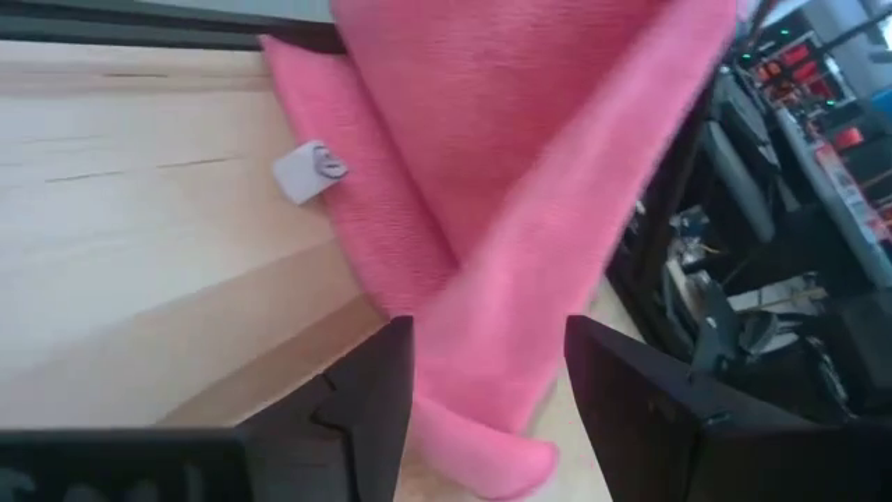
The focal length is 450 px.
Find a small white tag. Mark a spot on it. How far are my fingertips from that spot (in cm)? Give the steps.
Where the fingertips would meet: pixel (493, 329), depth ≈ 10.9 cm
Small white tag: pixel (308, 169), depth ≈ 18.7 cm
Ahead = object depth - fingertip depth = 18.7 - 10.9 = 7.8 cm
Right of the fingertips ≈ -6.9 cm
Down from the fingertips ≈ -5.3 cm
Total distance = sqrt(ahead^2 + right^2 + down^2) = sqrt(7.8^2 + (-6.9)^2 + (-5.3)^2) = 11.7 cm
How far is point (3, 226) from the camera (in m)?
0.122
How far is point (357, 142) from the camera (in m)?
0.218
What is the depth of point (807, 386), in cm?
32.9
